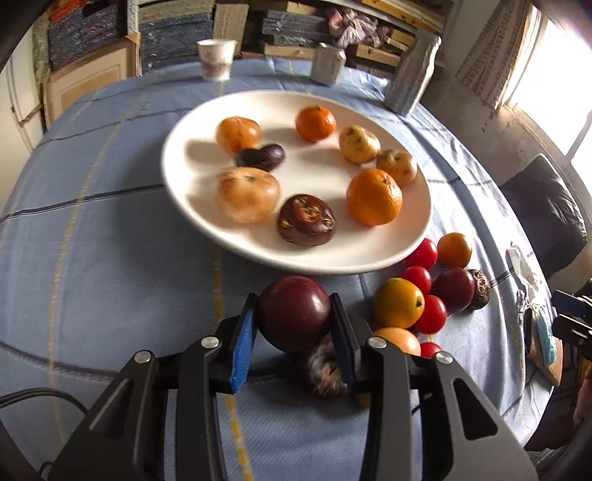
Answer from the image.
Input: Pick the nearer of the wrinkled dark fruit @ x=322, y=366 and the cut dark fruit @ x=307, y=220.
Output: wrinkled dark fruit
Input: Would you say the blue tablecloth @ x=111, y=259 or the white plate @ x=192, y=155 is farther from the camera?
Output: white plate
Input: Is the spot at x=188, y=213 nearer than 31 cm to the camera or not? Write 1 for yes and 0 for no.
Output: 1
